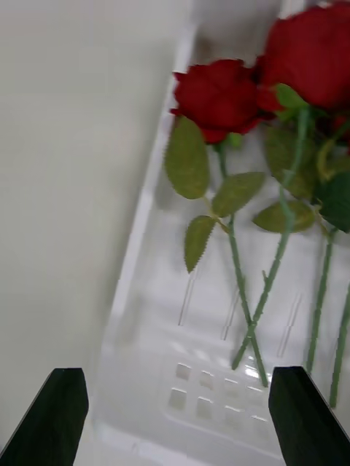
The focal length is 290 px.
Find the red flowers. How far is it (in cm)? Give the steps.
Location: (226, 98)
Edges: (176, 107), (256, 96)
Apparent size = √((256 − 176)² + (107 − 96)²) = 81 px
True size ≈ 6.4 cm
Depth = focal length × true size / apparent size = 290 × 6.4 / 81 = 22.9 cm
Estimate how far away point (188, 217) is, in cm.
29.4
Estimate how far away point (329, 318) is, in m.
0.28
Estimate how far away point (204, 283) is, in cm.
29.7
